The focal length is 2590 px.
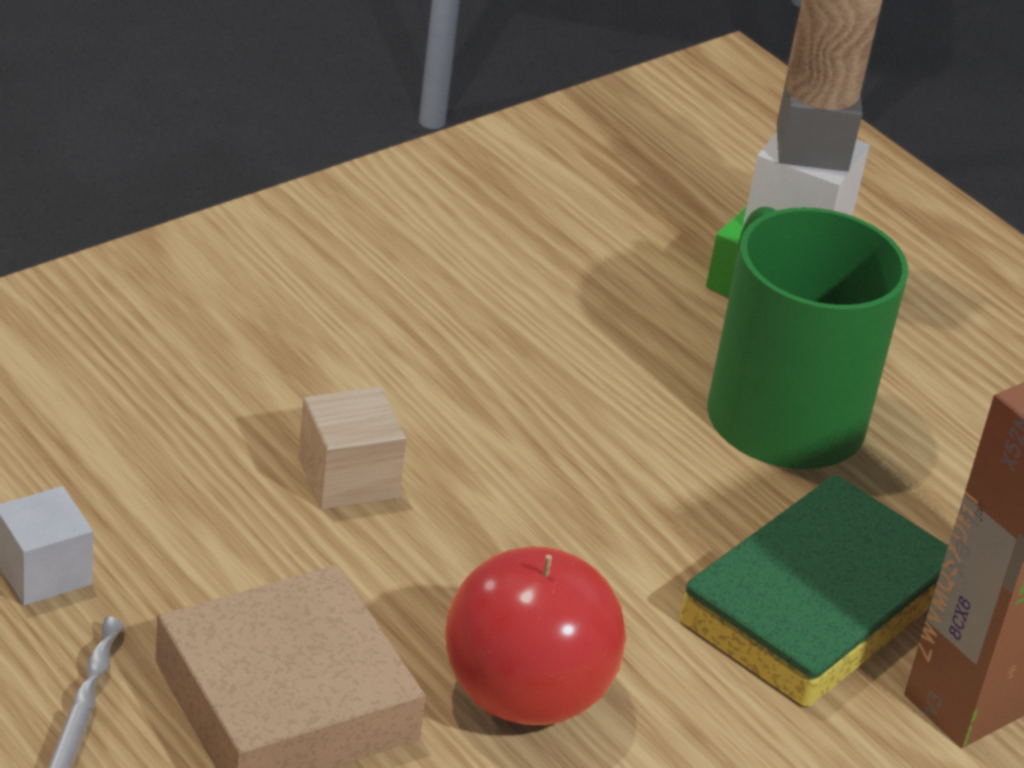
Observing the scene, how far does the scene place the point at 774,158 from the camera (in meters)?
1.307

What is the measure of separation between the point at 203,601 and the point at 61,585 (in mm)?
62

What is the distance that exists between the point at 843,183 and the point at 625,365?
5.66 inches

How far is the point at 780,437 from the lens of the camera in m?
1.235

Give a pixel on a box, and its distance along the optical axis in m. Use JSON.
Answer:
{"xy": [289, 675], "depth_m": 1.063}

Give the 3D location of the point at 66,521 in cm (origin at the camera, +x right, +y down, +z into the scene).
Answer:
(-19.2, 5.9, 111.3)

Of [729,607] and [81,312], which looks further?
[81,312]

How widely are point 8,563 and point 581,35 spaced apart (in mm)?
1864

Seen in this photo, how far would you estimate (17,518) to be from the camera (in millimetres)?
1111

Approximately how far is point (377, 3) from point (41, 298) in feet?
5.472

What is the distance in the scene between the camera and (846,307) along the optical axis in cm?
118.7

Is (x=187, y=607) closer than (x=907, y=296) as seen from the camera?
Yes

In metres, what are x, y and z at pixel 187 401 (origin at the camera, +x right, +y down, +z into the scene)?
(-0.155, 0.008, 1.234)

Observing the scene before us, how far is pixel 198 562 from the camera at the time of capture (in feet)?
3.770

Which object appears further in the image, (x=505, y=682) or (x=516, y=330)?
(x=516, y=330)

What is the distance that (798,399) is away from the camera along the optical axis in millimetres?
1220

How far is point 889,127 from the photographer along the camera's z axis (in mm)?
2824

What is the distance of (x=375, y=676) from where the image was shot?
42.06 inches
